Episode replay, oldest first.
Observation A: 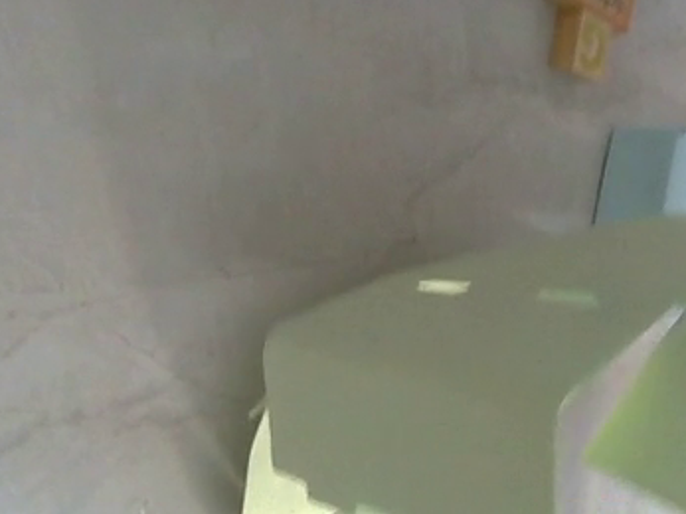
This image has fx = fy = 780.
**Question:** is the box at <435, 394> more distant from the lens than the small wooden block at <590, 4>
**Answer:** no

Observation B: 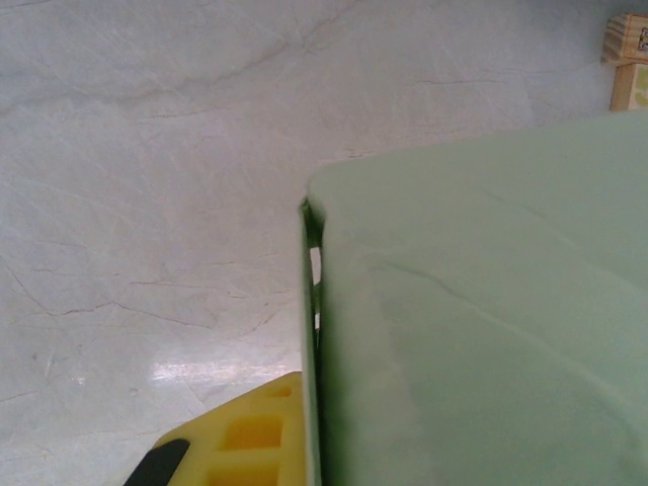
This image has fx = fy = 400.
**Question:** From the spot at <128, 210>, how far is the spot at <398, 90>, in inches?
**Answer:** 7.1 in

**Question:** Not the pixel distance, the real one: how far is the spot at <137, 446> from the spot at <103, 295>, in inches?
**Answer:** 4.1 in

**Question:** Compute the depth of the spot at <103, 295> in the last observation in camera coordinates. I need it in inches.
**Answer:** 9.3 in

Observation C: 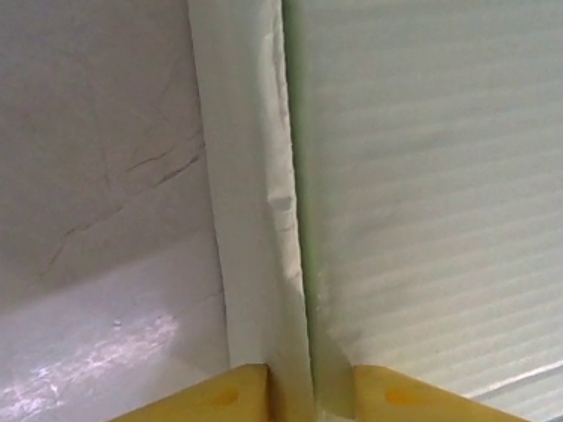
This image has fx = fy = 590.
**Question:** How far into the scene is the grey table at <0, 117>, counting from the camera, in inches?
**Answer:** 3.7 in

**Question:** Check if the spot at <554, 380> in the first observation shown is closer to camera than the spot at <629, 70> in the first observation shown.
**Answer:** yes

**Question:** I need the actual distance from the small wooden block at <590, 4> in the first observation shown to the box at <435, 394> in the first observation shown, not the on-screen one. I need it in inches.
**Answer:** 11.0 in

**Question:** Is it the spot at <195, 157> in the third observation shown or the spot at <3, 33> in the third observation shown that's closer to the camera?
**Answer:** the spot at <3, 33> in the third observation shown

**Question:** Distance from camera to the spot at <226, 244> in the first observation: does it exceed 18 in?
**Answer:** no

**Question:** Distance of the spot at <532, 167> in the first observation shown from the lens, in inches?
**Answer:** 15.6 in

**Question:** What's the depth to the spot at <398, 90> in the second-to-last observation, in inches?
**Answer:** 9.8 in

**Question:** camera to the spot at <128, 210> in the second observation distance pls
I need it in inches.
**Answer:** 9.1 in

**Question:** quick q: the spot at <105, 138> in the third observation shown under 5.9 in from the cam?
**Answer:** yes

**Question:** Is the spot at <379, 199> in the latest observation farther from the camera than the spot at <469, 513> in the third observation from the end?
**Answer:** no

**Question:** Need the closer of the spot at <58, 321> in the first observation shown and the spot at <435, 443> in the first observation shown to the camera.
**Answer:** the spot at <435, 443> in the first observation shown

